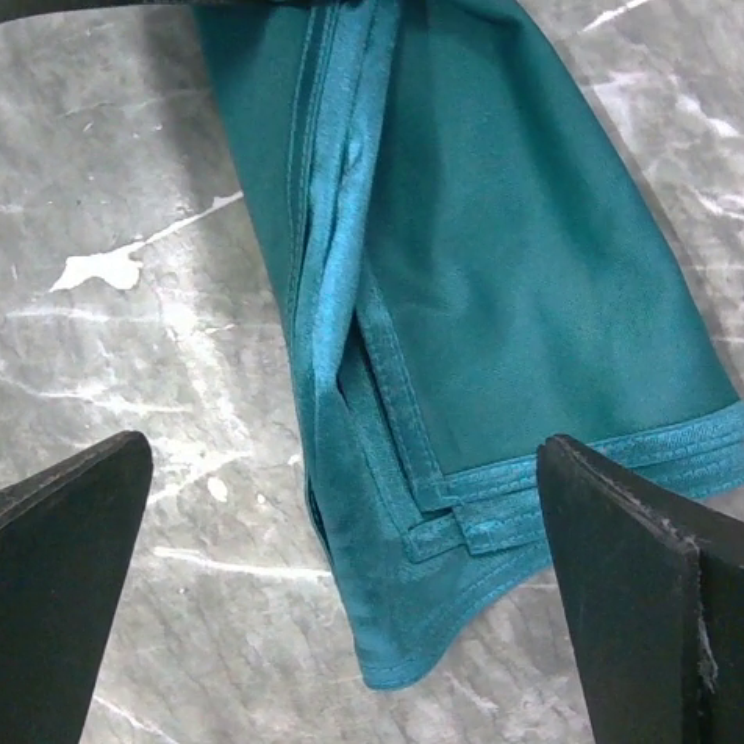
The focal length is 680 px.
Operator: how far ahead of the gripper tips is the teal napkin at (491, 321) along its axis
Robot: around 5.5 centimetres
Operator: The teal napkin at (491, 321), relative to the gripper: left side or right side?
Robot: right
